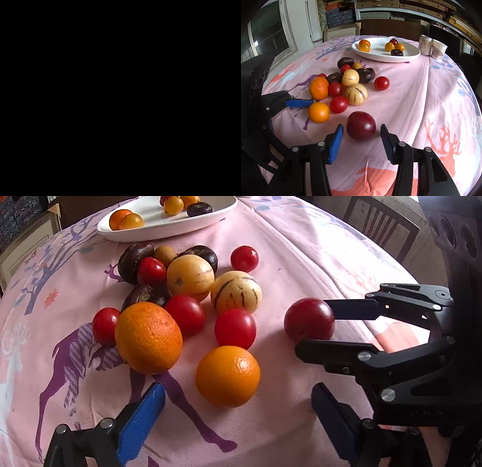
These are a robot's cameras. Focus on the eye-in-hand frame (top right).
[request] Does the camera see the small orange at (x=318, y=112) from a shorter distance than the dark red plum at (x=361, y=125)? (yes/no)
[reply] No
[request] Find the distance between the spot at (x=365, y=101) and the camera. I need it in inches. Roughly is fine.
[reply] 7 in
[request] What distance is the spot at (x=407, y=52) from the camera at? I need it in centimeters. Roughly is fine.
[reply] 29 cm
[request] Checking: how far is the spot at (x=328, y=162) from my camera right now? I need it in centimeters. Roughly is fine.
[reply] 6 cm
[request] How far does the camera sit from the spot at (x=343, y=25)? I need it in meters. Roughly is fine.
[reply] 0.97 m
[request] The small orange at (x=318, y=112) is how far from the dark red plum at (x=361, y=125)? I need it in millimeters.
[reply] 71 mm
